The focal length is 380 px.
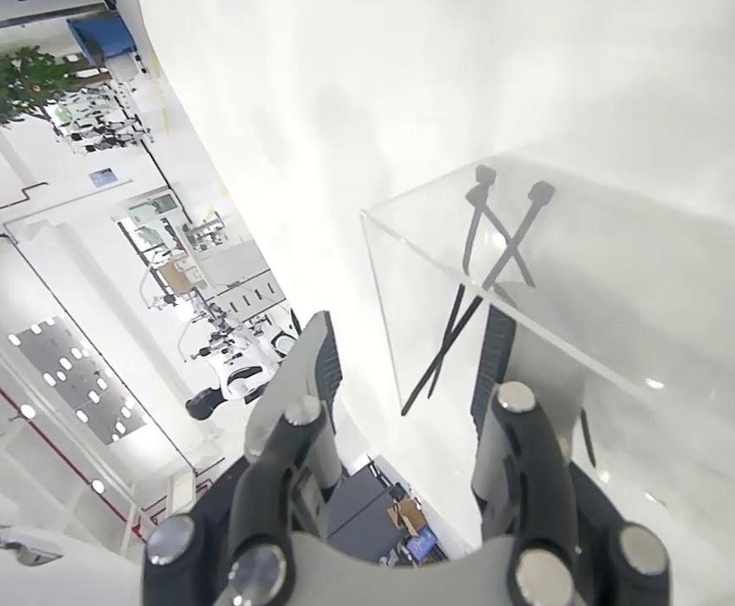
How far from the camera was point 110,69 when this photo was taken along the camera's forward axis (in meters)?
5.014

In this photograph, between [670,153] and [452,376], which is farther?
[452,376]

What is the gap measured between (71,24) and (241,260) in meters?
3.371

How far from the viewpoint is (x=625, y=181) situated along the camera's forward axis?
75 millimetres

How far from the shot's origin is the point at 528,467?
0.066 m

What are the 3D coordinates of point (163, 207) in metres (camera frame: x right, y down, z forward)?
(-3.143, -1.475, 6.286)

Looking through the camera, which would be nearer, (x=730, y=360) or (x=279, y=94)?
(x=730, y=360)

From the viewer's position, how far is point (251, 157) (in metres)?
0.330

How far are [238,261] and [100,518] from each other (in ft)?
25.824

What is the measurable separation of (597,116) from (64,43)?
658.7 centimetres

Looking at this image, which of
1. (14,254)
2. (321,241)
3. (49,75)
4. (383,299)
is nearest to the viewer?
(383,299)

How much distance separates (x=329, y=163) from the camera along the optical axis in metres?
0.203

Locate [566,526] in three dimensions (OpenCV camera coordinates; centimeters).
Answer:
(3.6, 4.0, 6.2)

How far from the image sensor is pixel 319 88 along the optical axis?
175mm

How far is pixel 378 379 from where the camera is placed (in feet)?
1.078

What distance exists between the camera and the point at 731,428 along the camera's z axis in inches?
3.07

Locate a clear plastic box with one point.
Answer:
(616,292)

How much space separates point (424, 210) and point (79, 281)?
307.86 inches
